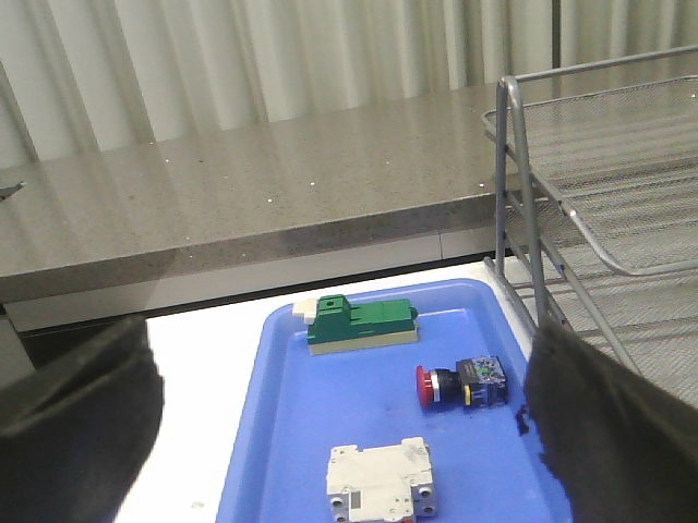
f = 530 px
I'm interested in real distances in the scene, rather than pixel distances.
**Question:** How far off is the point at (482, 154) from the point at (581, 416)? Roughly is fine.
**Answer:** 30 inches

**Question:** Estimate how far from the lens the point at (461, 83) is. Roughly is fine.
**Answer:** 49 inches

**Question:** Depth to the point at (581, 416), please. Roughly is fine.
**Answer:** 3 inches

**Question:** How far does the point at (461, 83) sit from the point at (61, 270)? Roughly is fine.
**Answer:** 37 inches

